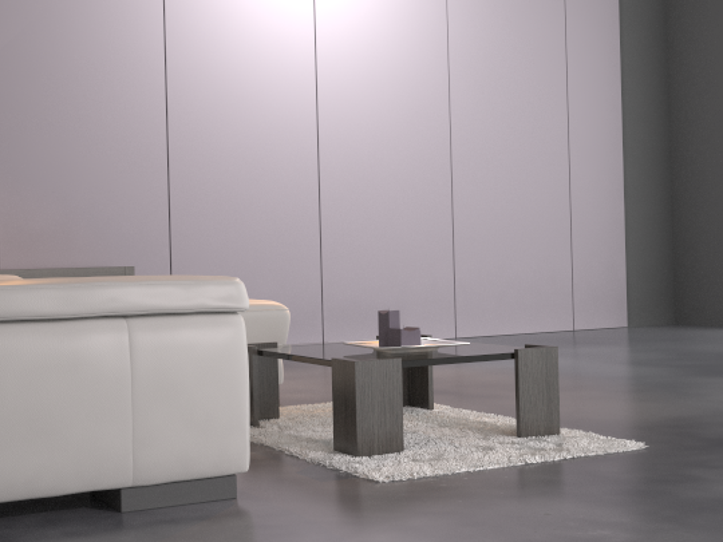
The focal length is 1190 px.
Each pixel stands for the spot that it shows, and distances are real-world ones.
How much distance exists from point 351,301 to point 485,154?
1.45m

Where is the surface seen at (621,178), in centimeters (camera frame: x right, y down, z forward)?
(193, -68, 874)

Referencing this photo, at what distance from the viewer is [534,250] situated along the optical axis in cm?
838

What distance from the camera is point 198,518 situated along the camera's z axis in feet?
8.68

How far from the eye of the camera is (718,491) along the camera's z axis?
9.07 ft

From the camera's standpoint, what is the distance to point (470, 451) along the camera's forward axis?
337cm

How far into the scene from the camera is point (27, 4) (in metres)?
6.76

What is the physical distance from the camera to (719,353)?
20.9 ft

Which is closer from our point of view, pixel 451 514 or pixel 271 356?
pixel 451 514

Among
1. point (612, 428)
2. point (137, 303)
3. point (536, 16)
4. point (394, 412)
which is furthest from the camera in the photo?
point (536, 16)

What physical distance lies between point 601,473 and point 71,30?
4.86 metres

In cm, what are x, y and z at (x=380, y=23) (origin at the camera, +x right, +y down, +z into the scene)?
(13, -164, 781)

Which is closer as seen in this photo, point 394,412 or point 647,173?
point 394,412

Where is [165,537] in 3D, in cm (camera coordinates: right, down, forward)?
(-41, 55, 247)

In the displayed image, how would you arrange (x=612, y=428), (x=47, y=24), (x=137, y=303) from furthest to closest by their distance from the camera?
(x=47, y=24), (x=612, y=428), (x=137, y=303)

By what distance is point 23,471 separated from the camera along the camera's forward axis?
2595 mm

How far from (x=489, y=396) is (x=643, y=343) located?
2778 mm

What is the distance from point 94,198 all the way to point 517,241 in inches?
118

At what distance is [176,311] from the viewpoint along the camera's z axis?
2.75 m

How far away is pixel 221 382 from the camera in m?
2.80

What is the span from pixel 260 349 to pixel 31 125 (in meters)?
3.39

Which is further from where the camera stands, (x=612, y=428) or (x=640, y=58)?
(x=640, y=58)

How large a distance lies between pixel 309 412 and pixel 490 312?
4060 mm
